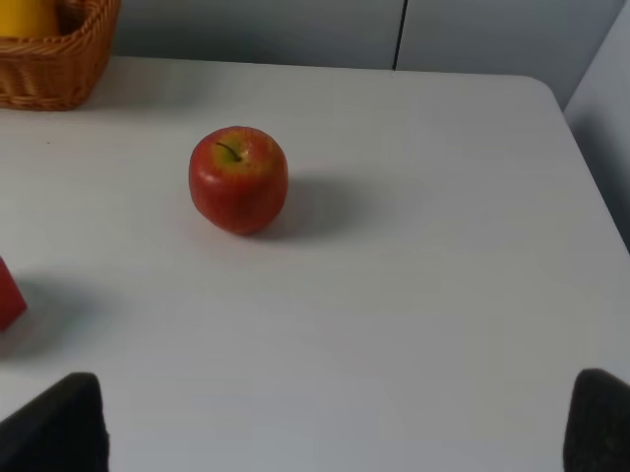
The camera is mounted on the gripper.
[request] What's the distance between the gripper's fingertips and the apple? Tell me briefly.
[reply] 338 mm.
